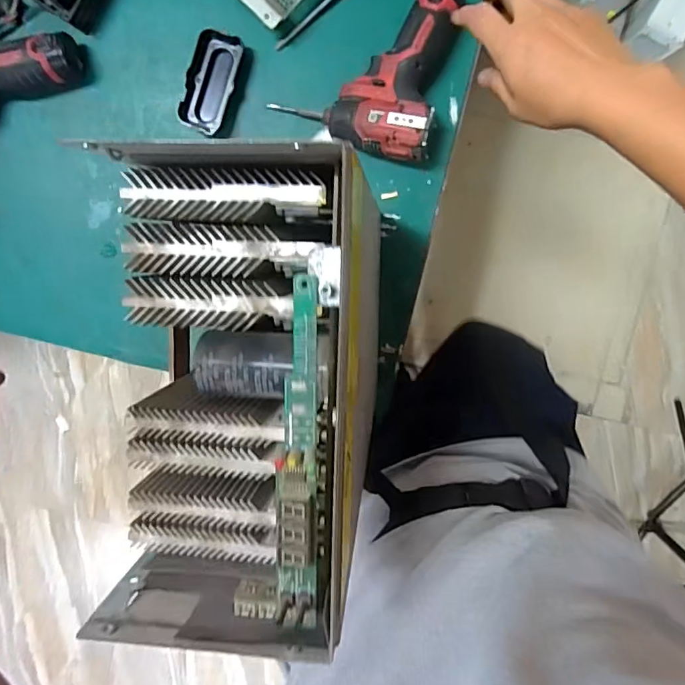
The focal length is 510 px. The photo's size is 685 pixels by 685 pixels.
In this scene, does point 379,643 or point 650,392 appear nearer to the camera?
point 379,643

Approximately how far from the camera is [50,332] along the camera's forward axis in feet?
2.16

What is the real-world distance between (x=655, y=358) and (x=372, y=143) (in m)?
1.24

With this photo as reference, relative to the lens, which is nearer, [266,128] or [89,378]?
[266,128]

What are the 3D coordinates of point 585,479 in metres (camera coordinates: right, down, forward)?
(0.245, 0.135, 0.520)

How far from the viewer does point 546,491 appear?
425 mm

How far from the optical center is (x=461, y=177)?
53.14 inches

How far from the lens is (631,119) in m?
0.33

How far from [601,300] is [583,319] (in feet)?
0.24

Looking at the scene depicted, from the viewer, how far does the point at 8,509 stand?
161.3 cm

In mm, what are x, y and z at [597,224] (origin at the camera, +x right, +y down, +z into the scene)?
(689, -322, 1358)

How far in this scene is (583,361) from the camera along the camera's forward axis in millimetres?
1425

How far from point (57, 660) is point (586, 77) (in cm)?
208.6

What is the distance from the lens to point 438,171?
58.8 cm

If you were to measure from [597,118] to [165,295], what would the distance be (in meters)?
0.31

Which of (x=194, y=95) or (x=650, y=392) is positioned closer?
(x=194, y=95)

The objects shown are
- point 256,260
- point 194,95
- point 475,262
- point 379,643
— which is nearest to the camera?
point 256,260

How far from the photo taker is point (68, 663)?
5.507 feet

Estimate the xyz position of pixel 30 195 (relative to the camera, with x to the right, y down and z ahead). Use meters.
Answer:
(-0.393, -0.187, 0.637)

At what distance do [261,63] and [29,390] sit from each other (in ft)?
4.38

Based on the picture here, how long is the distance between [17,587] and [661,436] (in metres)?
2.02

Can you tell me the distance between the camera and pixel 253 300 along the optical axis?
250mm

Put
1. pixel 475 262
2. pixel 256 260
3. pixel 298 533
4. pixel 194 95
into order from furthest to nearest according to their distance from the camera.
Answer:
pixel 475 262 > pixel 194 95 > pixel 256 260 > pixel 298 533
